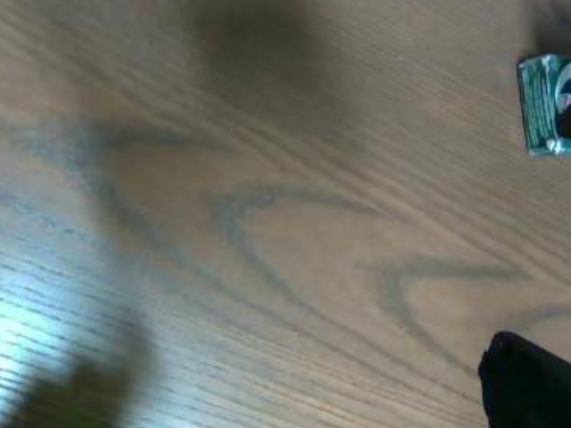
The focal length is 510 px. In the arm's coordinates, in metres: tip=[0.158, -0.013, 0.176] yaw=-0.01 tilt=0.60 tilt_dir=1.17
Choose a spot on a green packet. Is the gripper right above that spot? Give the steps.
Green packet: at (553, 75)
Spot straight below the gripper: (146, 276)
Offset right in the image ≈ 0.252 m
Offset up in the image ≈ 0.125 m
Image right, in the arm's axes = (cos(yaw), sin(yaw)) = (cos(-0.01), sin(-0.01)) = (1.000, -0.010)
Image up, in the arm's axes = (-sin(yaw), cos(yaw)) = (0.010, 1.000)
Move = offset right × image right + offset up × image up = 0.252 × (1.000, -0.010) + 0.125 × (0.010, 1.000) = (0.253, 0.122) m
Goal = tip + move = (0.158, -0.013) + (0.253, 0.122) = (0.411, 0.109) m
Length of the move = √(0.253² + 0.122²) = 0.281 m
Lined up (within 0.02 m)? 0.281 ≥ 0.02, so no
